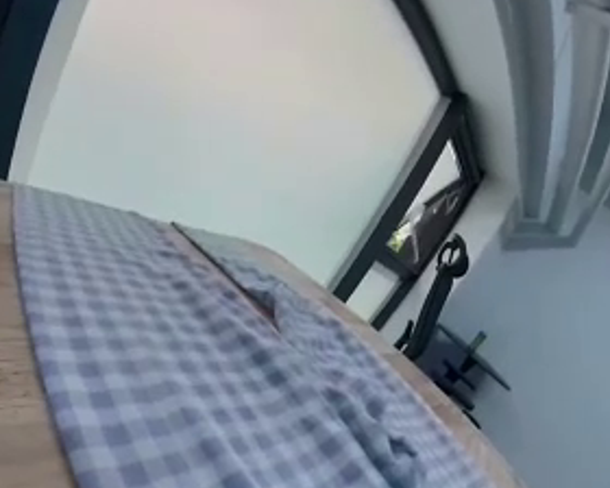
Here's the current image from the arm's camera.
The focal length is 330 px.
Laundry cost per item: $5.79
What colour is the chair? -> Black
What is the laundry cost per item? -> $5.79
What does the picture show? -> A tilted view of a checkered cloth item lying on a wooden surface, with a large window and a dark chair behind it.
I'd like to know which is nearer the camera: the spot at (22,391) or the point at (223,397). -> The spot at (22,391).
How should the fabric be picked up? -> Pinch an edge and lift gently
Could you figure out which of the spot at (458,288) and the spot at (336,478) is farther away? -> The spot at (458,288).
